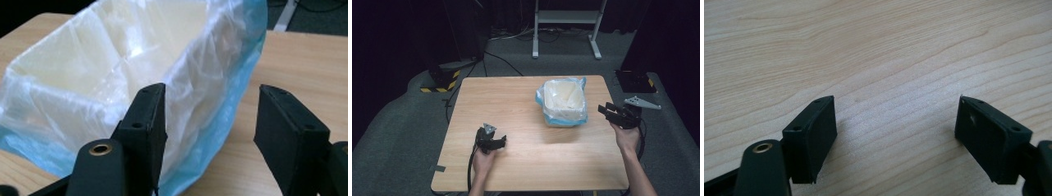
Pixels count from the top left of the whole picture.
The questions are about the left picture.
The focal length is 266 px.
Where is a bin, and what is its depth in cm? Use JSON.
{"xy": [115, 57], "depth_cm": 31.1}
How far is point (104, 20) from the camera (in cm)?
30.6
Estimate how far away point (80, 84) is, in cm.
28.3
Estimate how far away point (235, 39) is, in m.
0.242
